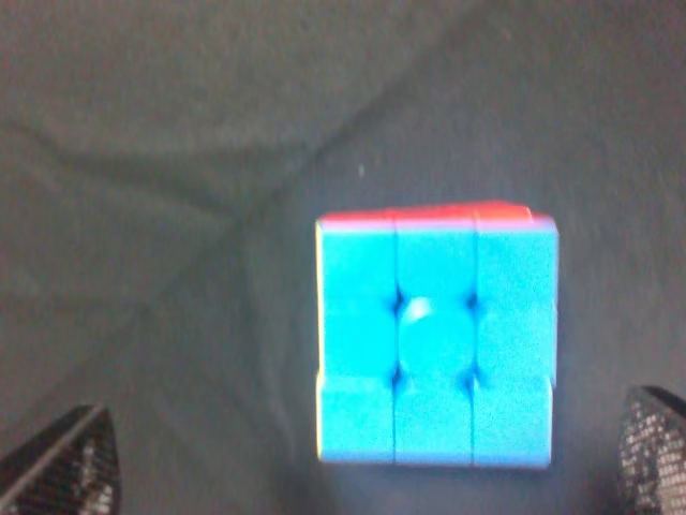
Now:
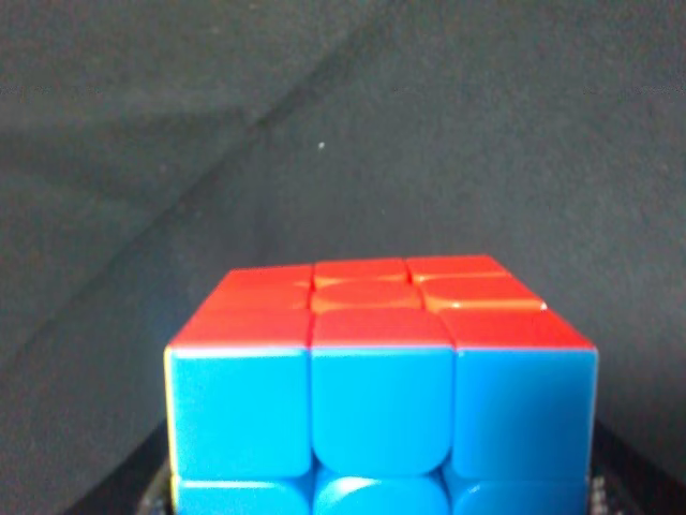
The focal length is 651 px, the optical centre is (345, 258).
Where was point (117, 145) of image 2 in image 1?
[211, 168]
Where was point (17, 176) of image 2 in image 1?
[136, 190]
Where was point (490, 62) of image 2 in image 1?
[485, 111]
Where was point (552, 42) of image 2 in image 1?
[530, 97]
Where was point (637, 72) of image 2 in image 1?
[592, 119]
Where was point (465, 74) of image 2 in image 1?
[467, 119]
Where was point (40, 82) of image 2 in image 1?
[159, 121]
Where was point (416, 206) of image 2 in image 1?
hidden
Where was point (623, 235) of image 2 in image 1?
[586, 239]
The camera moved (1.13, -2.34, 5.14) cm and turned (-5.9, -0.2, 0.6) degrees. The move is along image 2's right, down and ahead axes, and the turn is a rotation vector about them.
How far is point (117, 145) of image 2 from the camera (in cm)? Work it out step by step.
In image 1: (211, 168)
Lens distortion: small
Corrected for the turn = (211, 168) rotated by (5.9, 0.2, -0.6) degrees = (209, 100)
Disparity in x = 209 - 117 = 92 px
Pixels from centre = 209 - 345 = -136 px
Depth = (focal length * move right - pixels from centre * move ahead) / disparity = (651 * 1.13 - (-136) * 5.14) / 92 = (735.63 - (-699.04)) / 92 = 1434.67 / 92 = 15.6 cm
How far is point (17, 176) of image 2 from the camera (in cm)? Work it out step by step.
In image 1: (136, 190)
Lens distortion: small
Corrected for the turn = (136, 190) rotated by (5.9, 0.2, -0.6) degrees = (134, 124)
Disparity in x = 134 - 17 = 117 px
Pixels from centre = 134 - 345 = -211 px
Depth = (focal length * move right - pixels from centre * move ahead) / disparity = (651 * 1.13 - (-211) * 5.14) / 117 = (735.63 - (-1084.54)) / 117 = 1820.17 / 117 = 15.6 cm
